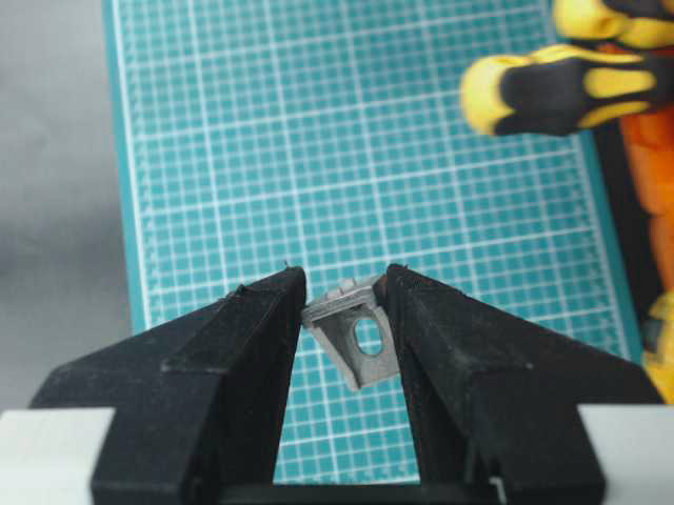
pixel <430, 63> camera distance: 431 mm.
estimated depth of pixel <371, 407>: 388 mm.
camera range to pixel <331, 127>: 422 mm.
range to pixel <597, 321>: 400 mm.
